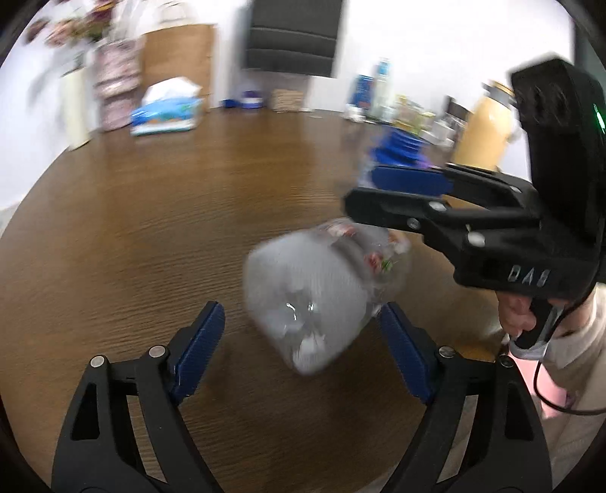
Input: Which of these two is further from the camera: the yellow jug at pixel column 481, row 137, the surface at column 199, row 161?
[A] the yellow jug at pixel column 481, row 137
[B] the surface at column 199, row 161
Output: A
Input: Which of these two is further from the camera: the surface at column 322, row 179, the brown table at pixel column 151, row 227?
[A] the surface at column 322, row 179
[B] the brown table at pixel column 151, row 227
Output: A
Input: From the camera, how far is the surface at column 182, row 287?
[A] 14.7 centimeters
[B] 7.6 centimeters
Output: A
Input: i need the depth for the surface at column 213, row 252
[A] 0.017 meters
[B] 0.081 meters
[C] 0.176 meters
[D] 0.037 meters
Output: C
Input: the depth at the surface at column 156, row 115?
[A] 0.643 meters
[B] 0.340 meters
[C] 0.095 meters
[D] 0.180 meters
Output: B
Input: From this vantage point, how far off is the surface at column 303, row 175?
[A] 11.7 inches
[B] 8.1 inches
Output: A
